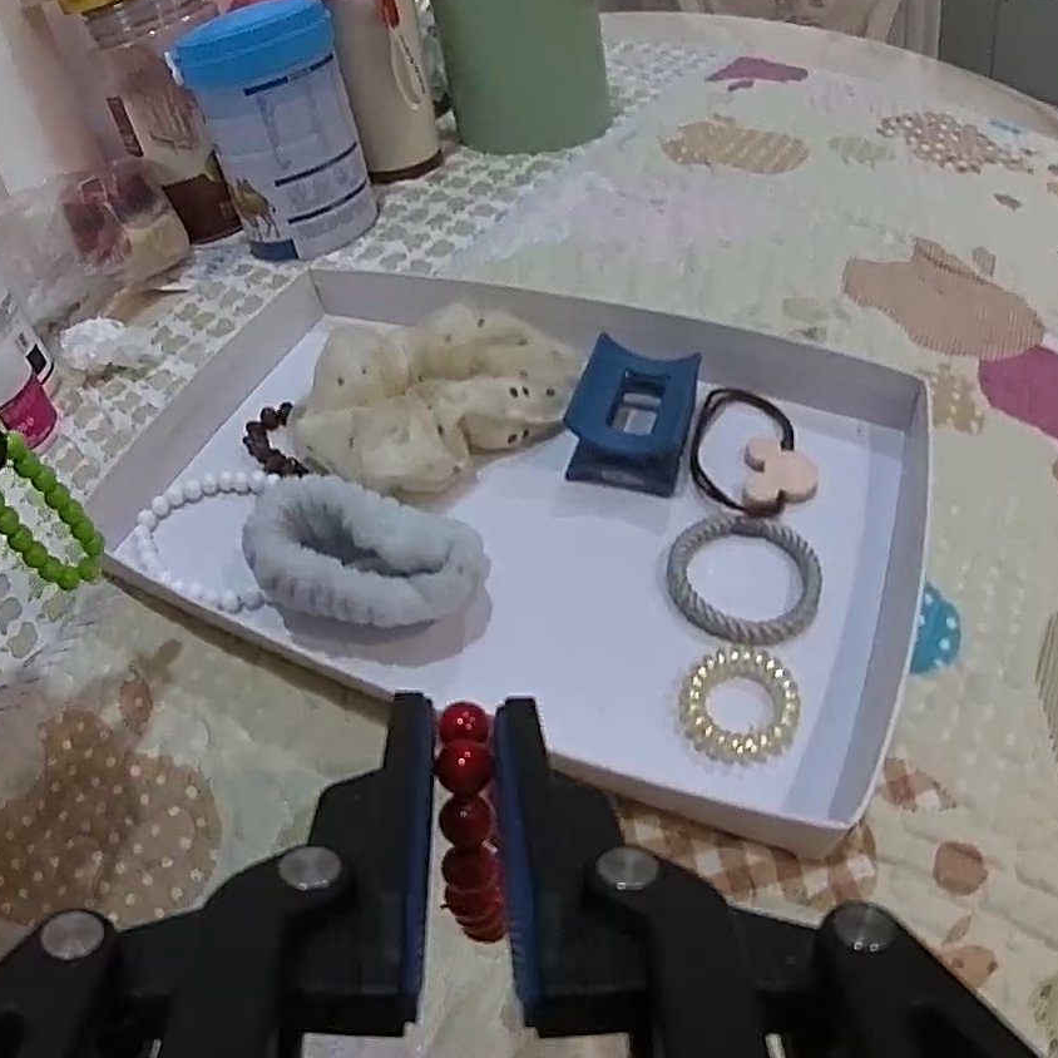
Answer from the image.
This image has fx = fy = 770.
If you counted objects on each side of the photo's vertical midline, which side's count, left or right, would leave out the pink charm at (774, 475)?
left

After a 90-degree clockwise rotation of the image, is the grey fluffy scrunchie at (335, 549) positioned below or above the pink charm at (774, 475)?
above

